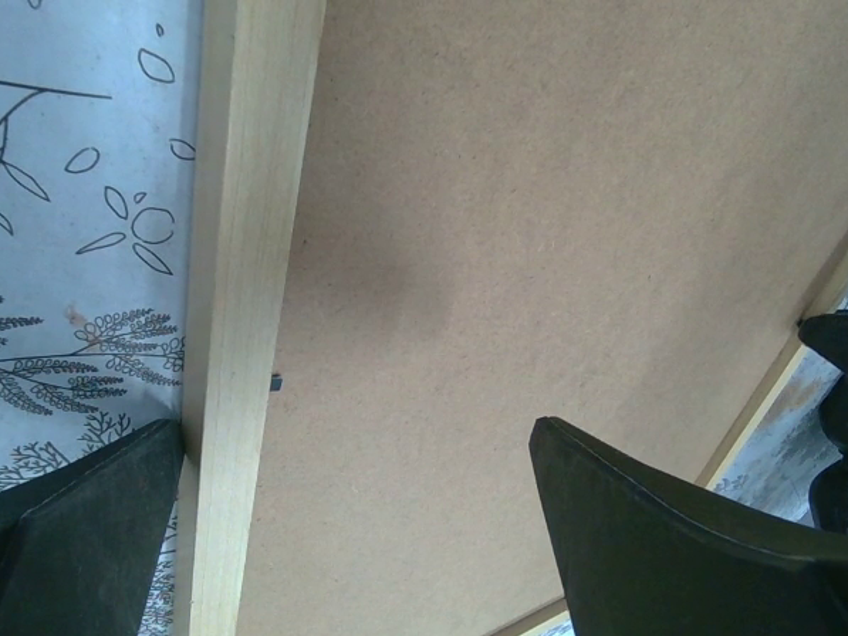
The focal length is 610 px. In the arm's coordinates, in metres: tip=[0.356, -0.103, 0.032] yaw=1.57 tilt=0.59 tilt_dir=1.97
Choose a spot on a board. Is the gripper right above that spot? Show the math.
Board: at (557, 186)
Spot straight below the gripper: (323, 383)
Gap right in the image ~ 0.072 m
Gap up in the image ~ 0.040 m
Image right, in the arm's axes = (cos(yaw), sin(yaw)) = (cos(1.57), sin(1.57)) = (0.001, 1.000)
Image up, in the arm's axes = (-sin(yaw), cos(yaw)) = (-1.000, 0.001)
Move = gap right * image right + gap up * image up = 0.072 * (0.001, 1.000) + 0.040 * (-1.000, 0.001) = (-0.040, 0.072) m
New position = tip + move = (0.356, -0.103) + (-0.040, 0.072) = (0.316, -0.031) m
Distance to move = sqrt((-0.040)**2 + 0.072**2) = 0.082 m
Lined up (within 0.02 m)? 0.082 >= 0.02, so no
